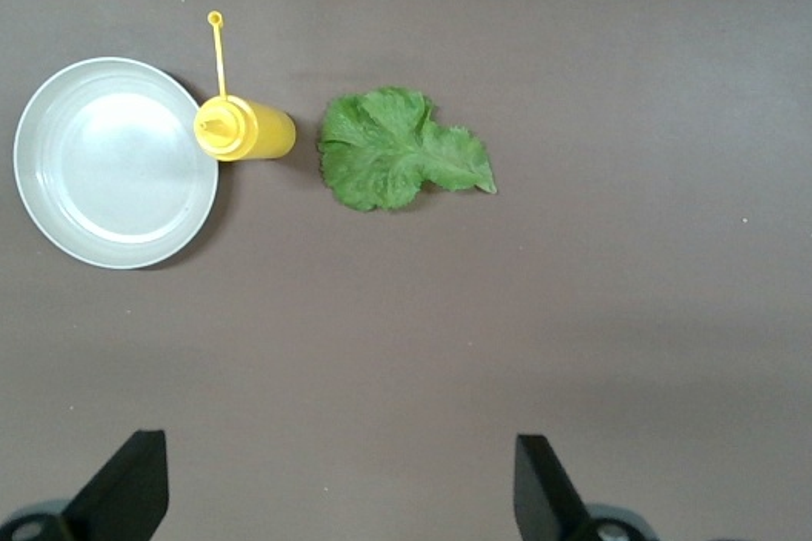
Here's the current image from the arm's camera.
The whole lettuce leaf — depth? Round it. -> Somewhere near 0.55 m.
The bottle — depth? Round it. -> Somewhere near 0.43 m.
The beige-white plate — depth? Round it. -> Somewhere near 0.58 m.
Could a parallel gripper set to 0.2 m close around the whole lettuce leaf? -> Yep
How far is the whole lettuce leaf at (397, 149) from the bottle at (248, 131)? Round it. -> Approximately 0.17 m.
